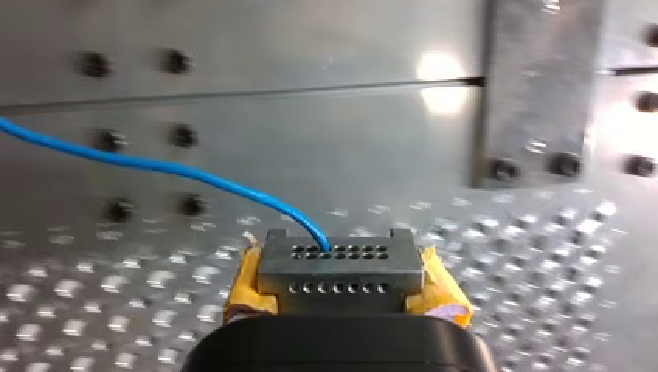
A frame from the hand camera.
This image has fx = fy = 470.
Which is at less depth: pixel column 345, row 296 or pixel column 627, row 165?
pixel column 345, row 296
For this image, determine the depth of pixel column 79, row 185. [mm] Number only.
198
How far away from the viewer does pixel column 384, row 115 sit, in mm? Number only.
205
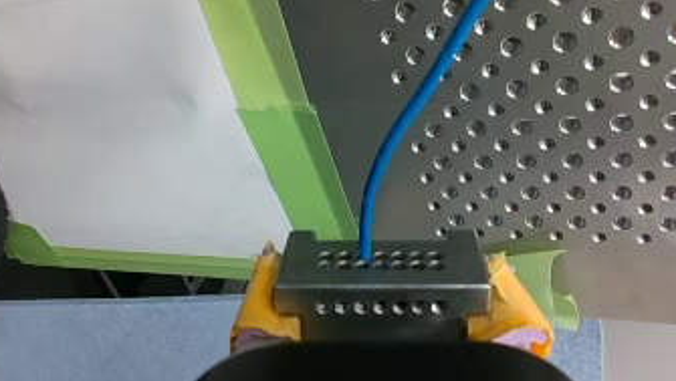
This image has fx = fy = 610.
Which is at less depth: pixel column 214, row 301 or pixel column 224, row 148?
pixel column 224, row 148
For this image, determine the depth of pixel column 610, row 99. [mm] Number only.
246
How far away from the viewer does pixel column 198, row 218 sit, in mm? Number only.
407
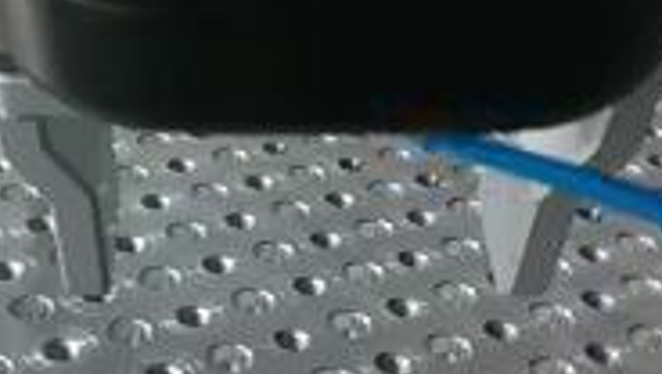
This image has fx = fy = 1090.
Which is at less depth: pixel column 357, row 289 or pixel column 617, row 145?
pixel column 617, row 145
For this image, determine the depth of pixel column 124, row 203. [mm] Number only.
247
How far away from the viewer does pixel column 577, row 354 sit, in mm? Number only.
224
